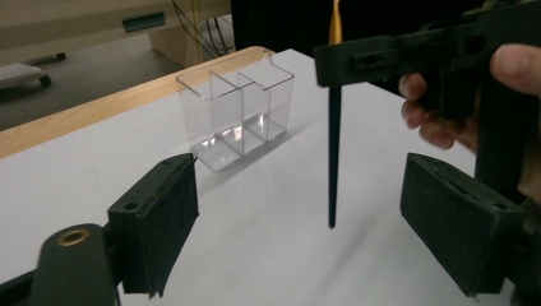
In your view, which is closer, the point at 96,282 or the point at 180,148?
the point at 96,282

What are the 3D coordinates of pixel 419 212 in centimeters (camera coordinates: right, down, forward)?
(4.7, 1.9, 8.8)

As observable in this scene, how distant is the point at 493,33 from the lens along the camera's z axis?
123 mm

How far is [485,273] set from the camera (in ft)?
0.214

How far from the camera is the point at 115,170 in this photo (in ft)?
1.060

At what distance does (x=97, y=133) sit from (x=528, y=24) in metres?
0.426

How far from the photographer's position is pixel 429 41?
0.137 m

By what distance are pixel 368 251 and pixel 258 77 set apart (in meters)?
0.249

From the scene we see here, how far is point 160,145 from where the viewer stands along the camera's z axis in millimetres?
357

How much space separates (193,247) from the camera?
259mm

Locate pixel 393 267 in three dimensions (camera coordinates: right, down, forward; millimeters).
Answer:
(114, 106, 255)

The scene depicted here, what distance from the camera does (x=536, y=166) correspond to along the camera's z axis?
0.172m

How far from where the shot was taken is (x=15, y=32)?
104.0 cm

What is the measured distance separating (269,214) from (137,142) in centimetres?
20.3

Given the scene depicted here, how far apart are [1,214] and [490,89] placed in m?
0.422

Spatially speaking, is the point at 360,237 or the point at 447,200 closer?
the point at 447,200

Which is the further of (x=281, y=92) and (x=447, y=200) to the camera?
(x=281, y=92)
